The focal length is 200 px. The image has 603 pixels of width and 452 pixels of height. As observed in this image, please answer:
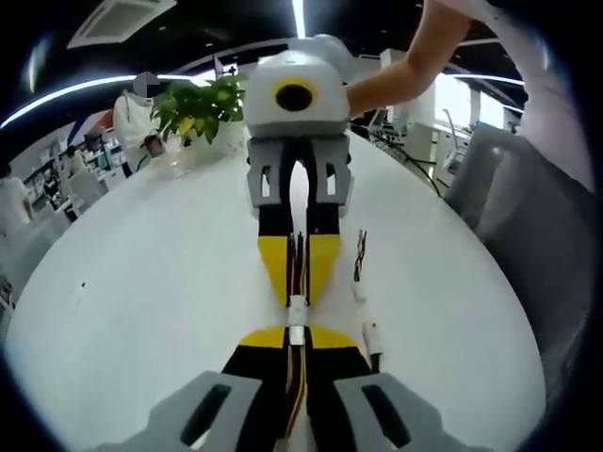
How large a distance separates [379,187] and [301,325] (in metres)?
0.282

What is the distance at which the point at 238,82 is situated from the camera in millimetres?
480

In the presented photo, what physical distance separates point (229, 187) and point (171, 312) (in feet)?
0.895

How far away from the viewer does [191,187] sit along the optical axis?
15.68 inches

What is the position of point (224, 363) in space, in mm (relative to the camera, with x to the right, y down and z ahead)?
(-54, 92, 113)

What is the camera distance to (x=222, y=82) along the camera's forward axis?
453 millimetres

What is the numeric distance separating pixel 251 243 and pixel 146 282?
0.139m

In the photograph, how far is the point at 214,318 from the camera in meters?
0.145

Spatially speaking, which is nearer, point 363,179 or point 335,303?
point 335,303

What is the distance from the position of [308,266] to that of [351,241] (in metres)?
0.099

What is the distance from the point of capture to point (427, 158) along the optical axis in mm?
2840

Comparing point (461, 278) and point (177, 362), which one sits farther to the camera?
point (461, 278)

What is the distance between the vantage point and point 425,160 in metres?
2.873

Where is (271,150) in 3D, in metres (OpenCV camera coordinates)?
(-0.022, -0.065, 0.145)

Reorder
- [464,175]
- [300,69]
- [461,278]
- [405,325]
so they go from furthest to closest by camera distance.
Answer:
[464,175]
[461,278]
[405,325]
[300,69]

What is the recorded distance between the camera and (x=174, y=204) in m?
0.337

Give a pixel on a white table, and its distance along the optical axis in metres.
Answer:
(141,282), 0.175 metres

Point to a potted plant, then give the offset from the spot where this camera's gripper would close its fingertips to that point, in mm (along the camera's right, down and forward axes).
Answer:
(193, 108), offset (-312, -422, 319)

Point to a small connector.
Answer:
(364,287)

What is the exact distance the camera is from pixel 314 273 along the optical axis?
128 mm
